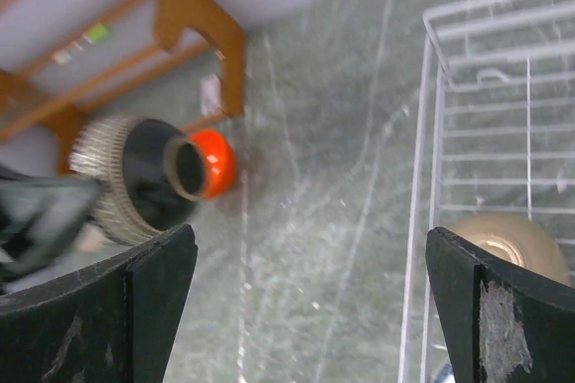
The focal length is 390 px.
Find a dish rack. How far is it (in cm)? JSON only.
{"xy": [528, 67], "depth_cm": 42.7}
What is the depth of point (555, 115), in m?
0.404
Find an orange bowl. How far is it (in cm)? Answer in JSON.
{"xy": [215, 147], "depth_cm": 56.9}
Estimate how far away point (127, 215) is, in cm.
28.6
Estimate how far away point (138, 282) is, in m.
0.099
